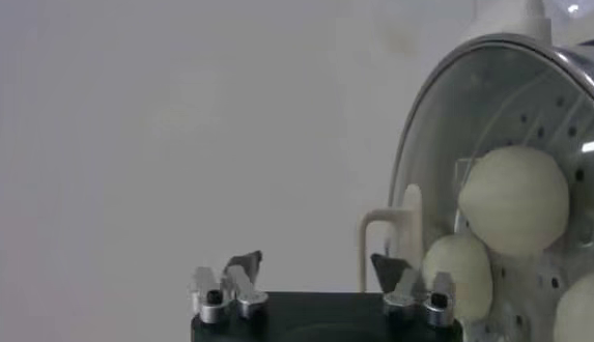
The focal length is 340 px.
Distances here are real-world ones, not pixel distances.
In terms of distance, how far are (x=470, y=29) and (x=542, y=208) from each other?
0.466 metres

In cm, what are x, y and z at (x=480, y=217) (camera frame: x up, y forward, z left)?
(-3.2, 23.4, -12.8)

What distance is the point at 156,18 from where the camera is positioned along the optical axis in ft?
1.895

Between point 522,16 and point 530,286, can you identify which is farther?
point 522,16

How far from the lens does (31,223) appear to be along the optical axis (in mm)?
559

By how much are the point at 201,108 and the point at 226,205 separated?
0.543 ft

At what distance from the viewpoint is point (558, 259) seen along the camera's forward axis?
22.7 cm

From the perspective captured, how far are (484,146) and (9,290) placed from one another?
0.712 meters

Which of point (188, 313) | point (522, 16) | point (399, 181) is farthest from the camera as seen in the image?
point (188, 313)

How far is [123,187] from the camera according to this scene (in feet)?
1.844

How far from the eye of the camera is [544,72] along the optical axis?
0.228 metres

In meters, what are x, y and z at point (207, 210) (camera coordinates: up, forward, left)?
(-0.066, 0.566, 0.147)

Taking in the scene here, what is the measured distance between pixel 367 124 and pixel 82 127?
0.471m

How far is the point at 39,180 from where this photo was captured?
56.3 centimetres

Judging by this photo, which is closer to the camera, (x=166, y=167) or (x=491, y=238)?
(x=491, y=238)

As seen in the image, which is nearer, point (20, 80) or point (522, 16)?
point (522, 16)

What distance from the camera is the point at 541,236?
0.708 feet

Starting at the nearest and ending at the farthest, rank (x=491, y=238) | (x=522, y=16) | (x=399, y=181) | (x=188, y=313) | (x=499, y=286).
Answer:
1. (x=491, y=238)
2. (x=499, y=286)
3. (x=399, y=181)
4. (x=522, y=16)
5. (x=188, y=313)

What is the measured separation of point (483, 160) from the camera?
0.243 meters

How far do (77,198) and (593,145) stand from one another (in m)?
0.654

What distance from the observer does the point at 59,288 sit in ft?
1.818

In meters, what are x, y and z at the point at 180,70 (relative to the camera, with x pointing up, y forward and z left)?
(0.166, 0.571, 0.193)

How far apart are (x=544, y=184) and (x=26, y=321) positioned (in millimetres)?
723
